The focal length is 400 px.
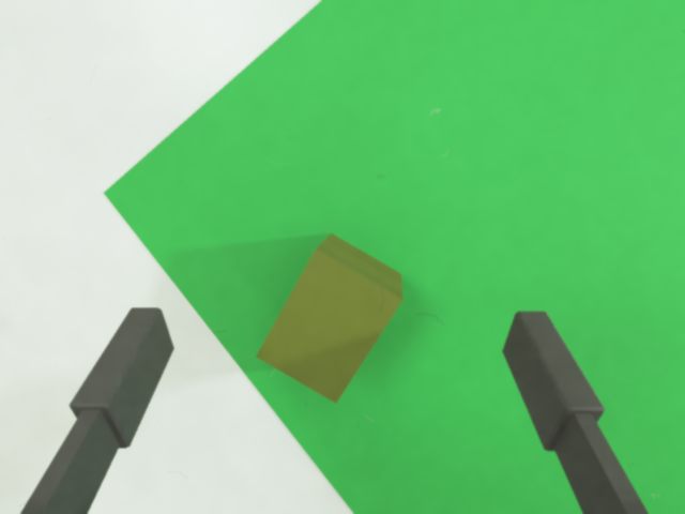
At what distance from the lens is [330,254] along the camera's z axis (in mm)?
117

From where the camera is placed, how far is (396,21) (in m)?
0.125

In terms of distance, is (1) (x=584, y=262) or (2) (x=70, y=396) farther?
(2) (x=70, y=396)

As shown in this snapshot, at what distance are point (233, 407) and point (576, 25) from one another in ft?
0.584

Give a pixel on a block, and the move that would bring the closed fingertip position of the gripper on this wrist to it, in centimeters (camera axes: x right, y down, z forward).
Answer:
[333,317], offset (-0.2, -0.2, 1.0)

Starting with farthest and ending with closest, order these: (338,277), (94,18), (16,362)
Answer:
(16,362) > (94,18) > (338,277)

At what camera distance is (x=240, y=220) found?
145 mm

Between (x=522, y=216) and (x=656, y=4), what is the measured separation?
69 millimetres

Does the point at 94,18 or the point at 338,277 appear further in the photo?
the point at 94,18

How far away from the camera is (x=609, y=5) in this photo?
0.383 ft

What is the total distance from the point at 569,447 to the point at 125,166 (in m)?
0.159

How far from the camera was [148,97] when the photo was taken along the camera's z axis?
141 millimetres

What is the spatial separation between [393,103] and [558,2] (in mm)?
55

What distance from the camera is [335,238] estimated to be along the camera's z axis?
13.8 centimetres

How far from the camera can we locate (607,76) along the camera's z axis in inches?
4.75

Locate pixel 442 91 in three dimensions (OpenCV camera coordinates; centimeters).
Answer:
(3.2, -5.2, 12.7)

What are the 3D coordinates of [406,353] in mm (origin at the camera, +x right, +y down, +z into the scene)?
(23, 36, 148)

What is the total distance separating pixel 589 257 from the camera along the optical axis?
132mm
